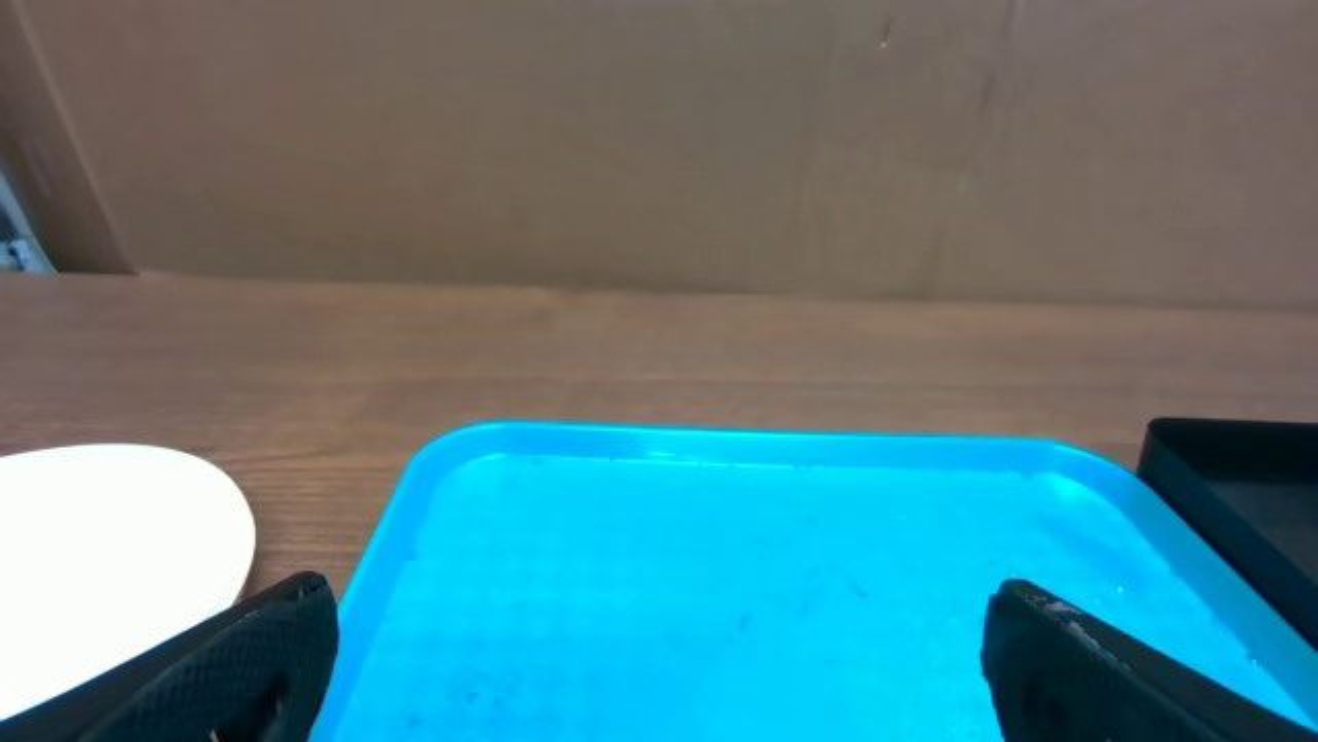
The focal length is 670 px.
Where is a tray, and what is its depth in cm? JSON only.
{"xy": [633, 584], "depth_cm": 30.8}
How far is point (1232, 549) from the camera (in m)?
0.317
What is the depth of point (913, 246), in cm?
61.6
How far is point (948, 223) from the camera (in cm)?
60.6
